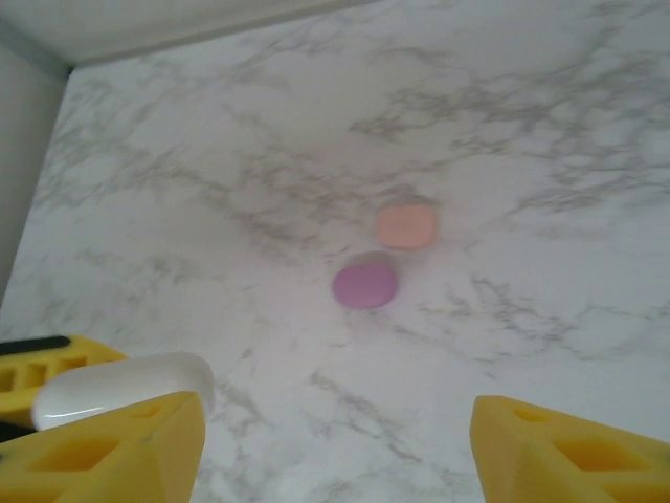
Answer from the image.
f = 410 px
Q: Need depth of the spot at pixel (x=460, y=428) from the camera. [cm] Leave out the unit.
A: 34.6
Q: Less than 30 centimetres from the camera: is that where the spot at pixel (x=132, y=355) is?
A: Nope.
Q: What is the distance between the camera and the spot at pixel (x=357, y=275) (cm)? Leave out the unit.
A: 38.8
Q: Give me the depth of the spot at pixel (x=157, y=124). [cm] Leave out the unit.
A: 59.3
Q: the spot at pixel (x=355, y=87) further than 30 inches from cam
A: Nope.
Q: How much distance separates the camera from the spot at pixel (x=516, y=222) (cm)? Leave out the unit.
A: 36.9
